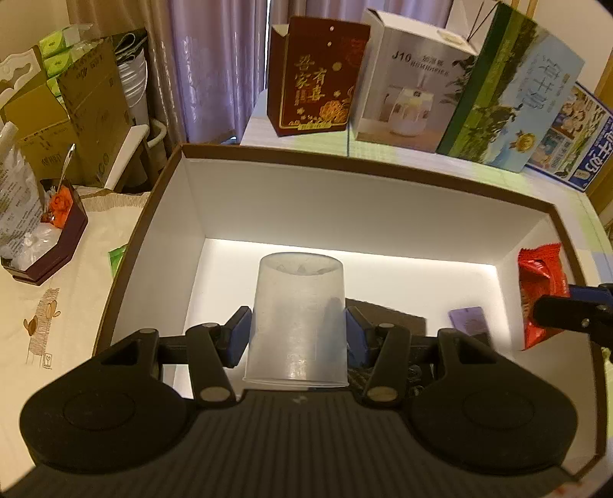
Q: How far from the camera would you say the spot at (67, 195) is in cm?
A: 57.6 cm
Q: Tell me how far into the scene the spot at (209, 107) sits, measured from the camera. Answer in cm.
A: 130.4 cm
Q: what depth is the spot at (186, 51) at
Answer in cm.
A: 102.1 cm
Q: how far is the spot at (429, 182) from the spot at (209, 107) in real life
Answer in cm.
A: 140.4 cm
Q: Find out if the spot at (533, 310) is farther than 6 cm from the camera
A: yep
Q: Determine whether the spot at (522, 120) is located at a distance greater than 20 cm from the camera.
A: yep
